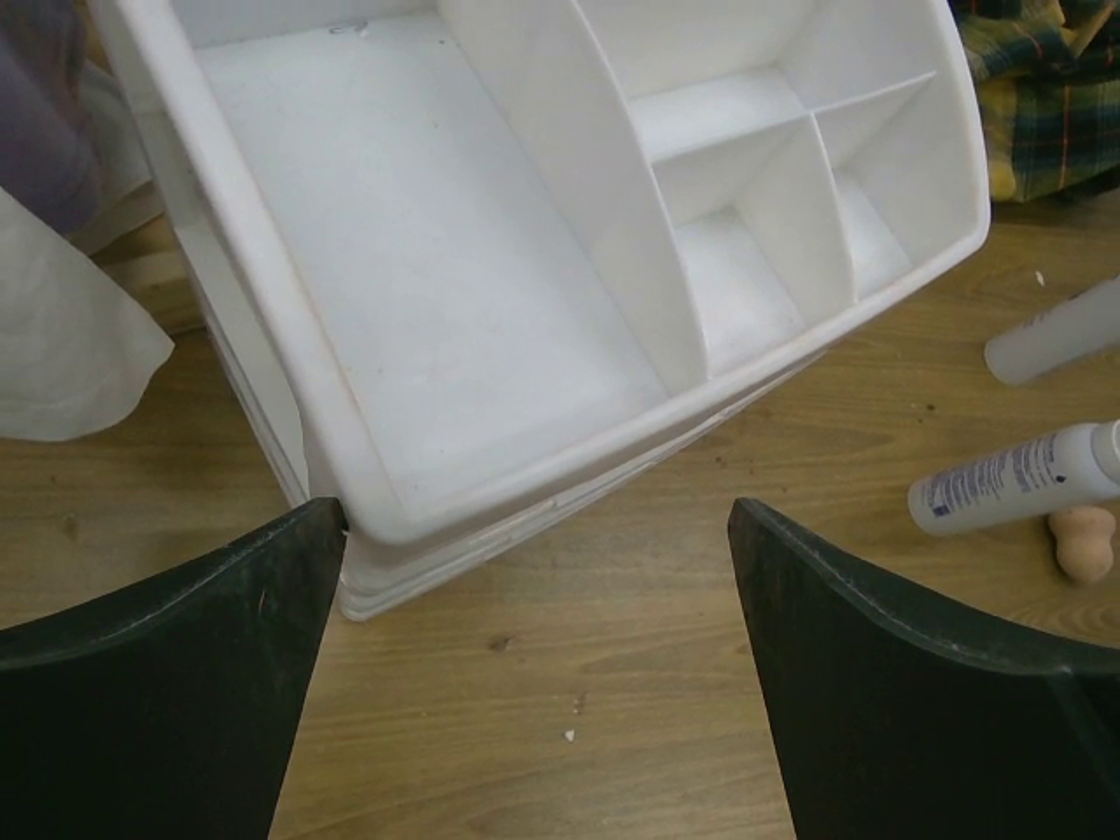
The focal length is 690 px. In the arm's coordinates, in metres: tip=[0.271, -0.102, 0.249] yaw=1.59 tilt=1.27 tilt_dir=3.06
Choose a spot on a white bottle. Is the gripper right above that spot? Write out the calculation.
White bottle: pixel (1068, 468)
Going straight down, the gripper lands at: (413, 622)
Offset right in the image ≈ 0.333 m
Offset up in the image ≈ 0.081 m
Image right, in the arm's axes = (cos(yaw), sin(yaw)) = (cos(1.59), sin(1.59)) = (-0.019, 1.000)
Image up, in the arm's axes = (-sin(yaw), cos(yaw)) = (-1.000, -0.019)
Move = offset right × image right + offset up × image up = 0.333 × (-0.019, 1.000) + 0.081 × (-1.000, -0.019) = (-0.087, 0.331) m
New position = tip + move = (0.271, -0.102) + (-0.087, 0.331) = (0.184, 0.229) m
Distance to move = √((-0.087)² + 0.331²) = 0.342 m
Lined up (within 0.02 m)? 0.342 ≥ 0.02, so no
